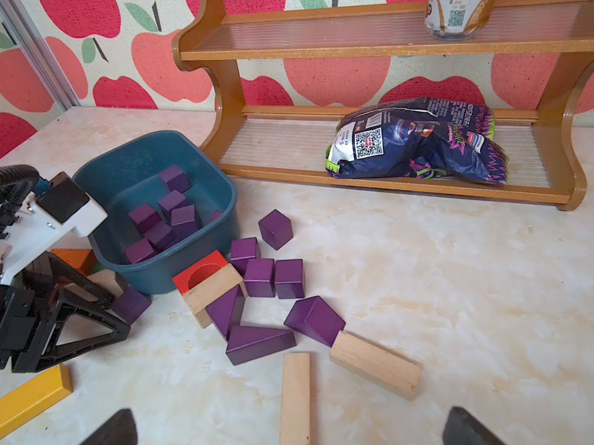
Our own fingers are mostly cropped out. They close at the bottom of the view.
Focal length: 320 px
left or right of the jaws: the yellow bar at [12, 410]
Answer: left
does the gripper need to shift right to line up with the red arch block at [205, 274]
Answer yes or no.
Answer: no
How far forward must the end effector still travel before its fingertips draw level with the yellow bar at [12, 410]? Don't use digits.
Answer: one hundred thirty-two millimetres
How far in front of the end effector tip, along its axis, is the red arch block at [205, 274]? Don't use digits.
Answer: two hundred forty-three millimetres
